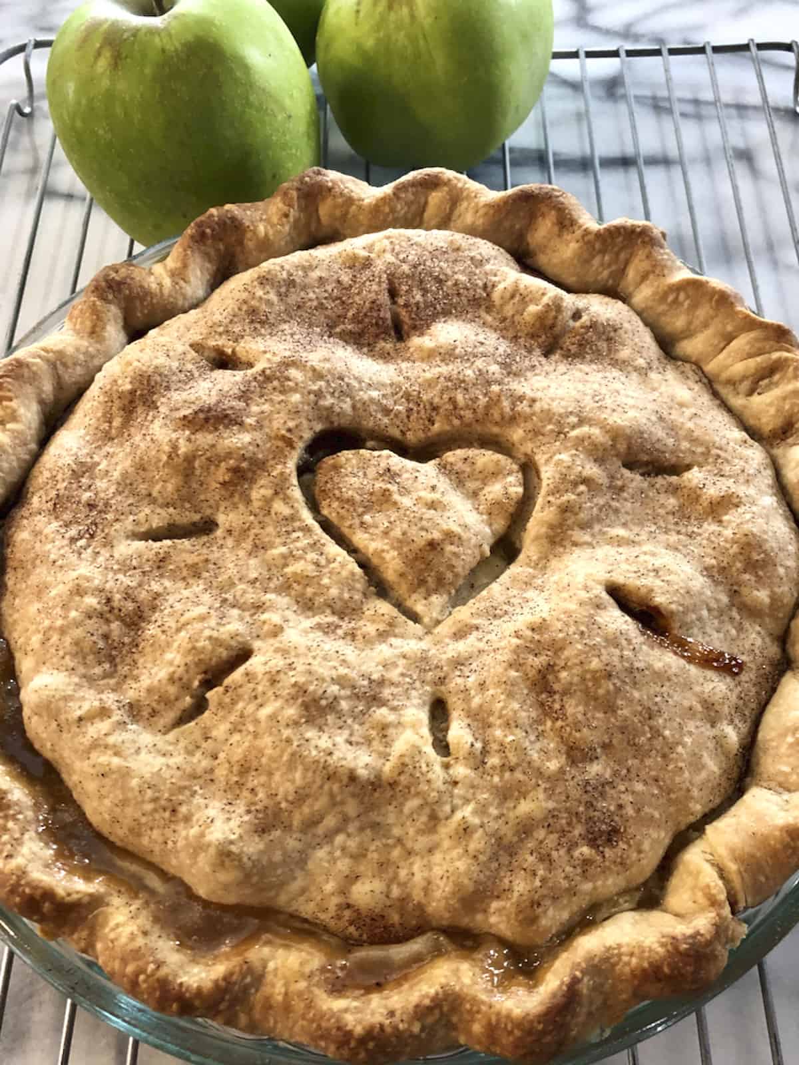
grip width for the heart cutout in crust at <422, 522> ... 60 mm
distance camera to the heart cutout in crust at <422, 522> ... 451 mm
